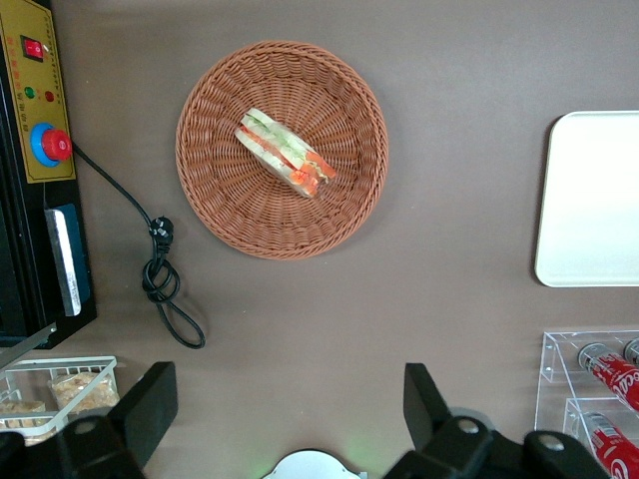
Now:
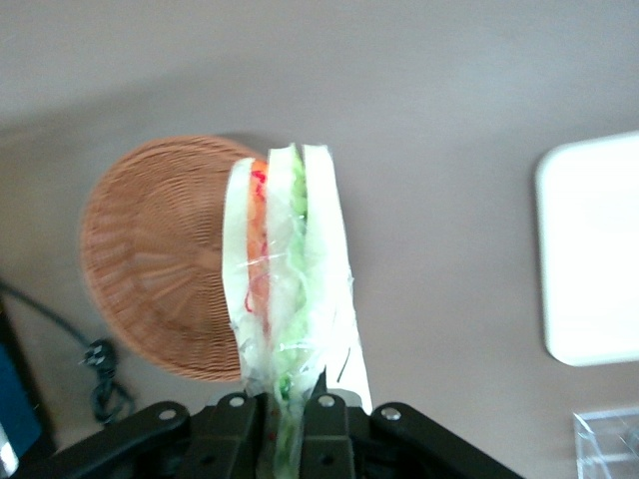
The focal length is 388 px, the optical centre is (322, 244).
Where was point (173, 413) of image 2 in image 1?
on the gripper
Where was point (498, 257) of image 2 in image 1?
[511, 193]
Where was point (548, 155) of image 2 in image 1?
[563, 118]
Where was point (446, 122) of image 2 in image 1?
[493, 77]
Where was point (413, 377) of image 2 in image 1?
[427, 286]
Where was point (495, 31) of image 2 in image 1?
[542, 14]
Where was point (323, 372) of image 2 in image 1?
moved
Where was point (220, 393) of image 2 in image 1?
[260, 281]
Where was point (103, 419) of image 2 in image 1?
[149, 290]
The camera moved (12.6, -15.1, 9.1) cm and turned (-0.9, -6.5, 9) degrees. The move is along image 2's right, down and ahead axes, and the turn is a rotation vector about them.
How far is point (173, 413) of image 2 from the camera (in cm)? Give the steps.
In image 1: it moves with the camera, so can't triangulate
Estimated depth ≈ 10.7 cm
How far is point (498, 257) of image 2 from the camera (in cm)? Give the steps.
In image 1: (511, 193)
Lens distortion: small
With the camera's turn undone = (511, 193) rotated by (0.9, 6.5, -9) degrees = (558, 149)
Disparity in y = 149 − 257 = -108 px
Pixels from centre = 149 − 244 = -95 px
Depth = (focal length × move down − pixels from centre × move ahead) ÷ disparity = (388 × (-15.1) − (-95) × 9.1) ÷ (-108) = (-5858.8 − (-864.5)) ÷ (-108) = -4994.3 ÷ (-108) = 46.2 cm
